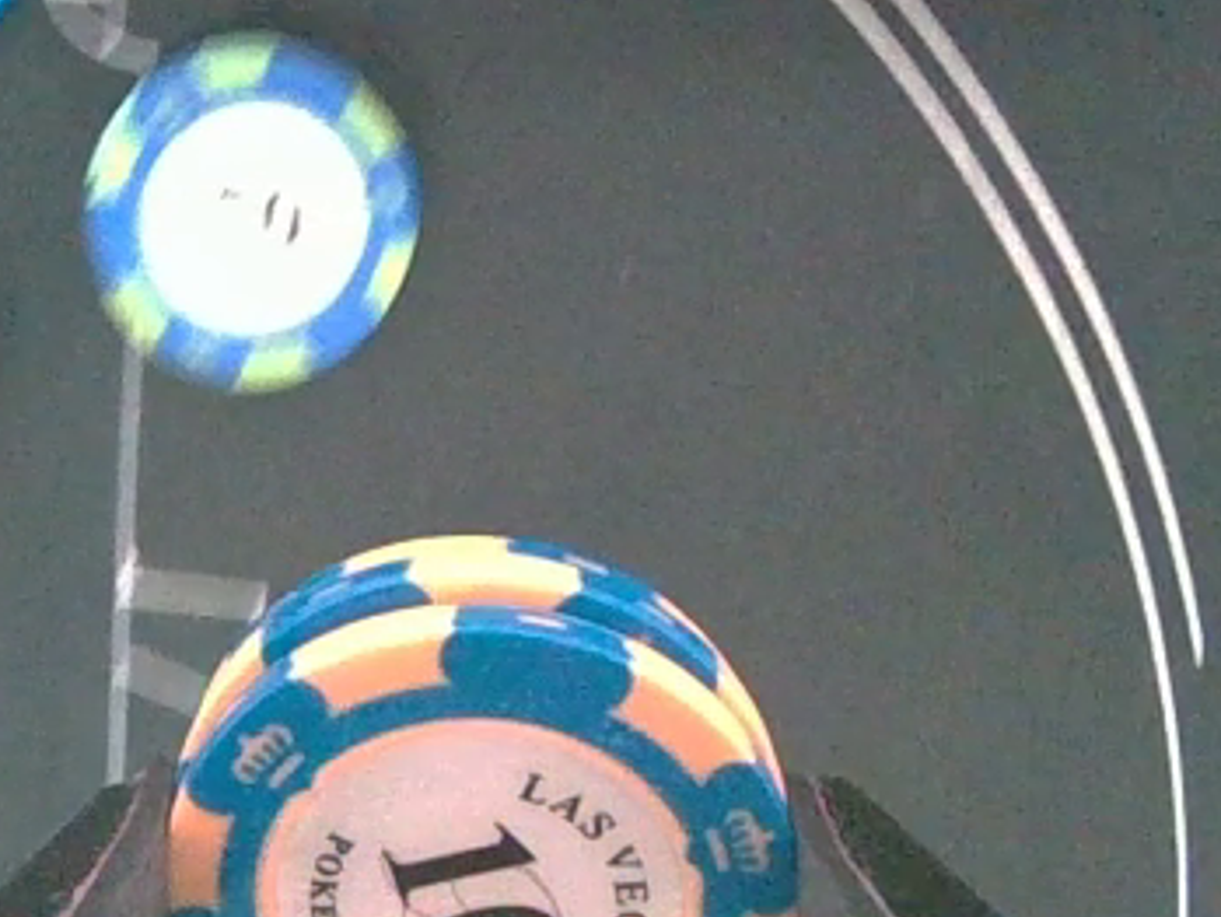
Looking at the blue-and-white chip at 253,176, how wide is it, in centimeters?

4.1 cm

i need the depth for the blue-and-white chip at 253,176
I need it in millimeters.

170 mm

